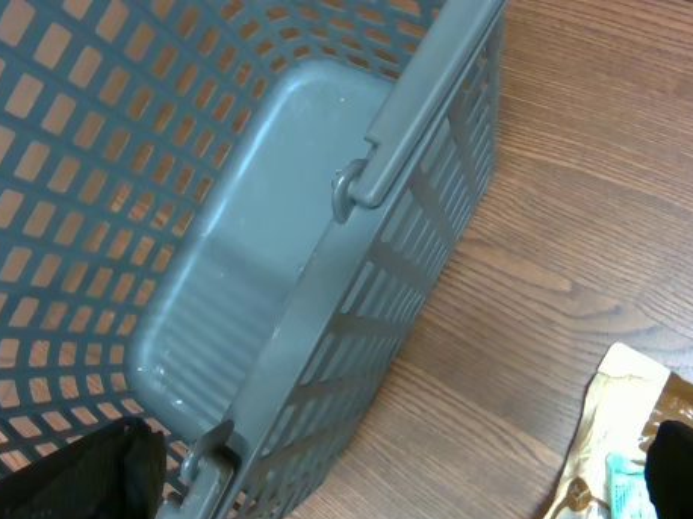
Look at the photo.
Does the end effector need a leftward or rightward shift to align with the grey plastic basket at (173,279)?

My answer: left.

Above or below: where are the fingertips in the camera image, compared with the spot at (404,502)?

In the camera image, the fingertips are above the spot at (404,502).

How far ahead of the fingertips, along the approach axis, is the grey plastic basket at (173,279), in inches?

13.6 in in the pointing direction.

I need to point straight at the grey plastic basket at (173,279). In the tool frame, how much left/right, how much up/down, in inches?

Move the gripper 8.2 in to the left and 5.4 in down.

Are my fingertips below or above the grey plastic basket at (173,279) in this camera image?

In the camera image, the fingertips are below the grey plastic basket at (173,279).

